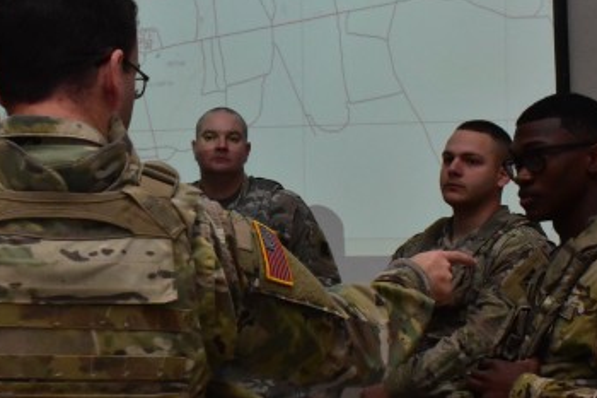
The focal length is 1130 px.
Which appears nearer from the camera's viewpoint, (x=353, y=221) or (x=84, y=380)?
(x=84, y=380)

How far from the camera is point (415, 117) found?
402 centimetres

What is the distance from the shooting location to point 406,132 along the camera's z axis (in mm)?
4031

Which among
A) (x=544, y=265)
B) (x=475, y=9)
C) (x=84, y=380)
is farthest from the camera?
(x=475, y=9)

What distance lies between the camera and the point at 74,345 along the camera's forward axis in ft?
4.55

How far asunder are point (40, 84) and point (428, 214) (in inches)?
104

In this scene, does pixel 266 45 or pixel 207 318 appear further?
pixel 266 45

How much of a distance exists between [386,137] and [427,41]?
1.18 ft

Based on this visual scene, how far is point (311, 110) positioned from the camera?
4.12m

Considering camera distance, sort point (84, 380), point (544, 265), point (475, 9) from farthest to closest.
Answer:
point (475, 9)
point (544, 265)
point (84, 380)

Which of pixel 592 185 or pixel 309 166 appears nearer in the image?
pixel 592 185

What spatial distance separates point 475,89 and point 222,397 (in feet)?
8.40

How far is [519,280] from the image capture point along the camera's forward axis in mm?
2779

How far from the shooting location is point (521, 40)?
3927mm

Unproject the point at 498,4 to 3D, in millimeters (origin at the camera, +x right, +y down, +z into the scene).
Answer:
(677, -659, 3930)

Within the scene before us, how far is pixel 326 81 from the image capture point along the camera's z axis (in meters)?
4.11

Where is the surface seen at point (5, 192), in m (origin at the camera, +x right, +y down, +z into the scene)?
(-0.37, -0.01, 1.41)

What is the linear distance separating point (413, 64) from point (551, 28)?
47cm

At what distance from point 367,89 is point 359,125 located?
13 centimetres

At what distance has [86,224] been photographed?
1425 millimetres

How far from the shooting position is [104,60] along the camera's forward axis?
152cm

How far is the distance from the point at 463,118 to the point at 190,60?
103 centimetres

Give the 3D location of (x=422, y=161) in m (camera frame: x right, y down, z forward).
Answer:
(0.43, -0.13, 4.02)
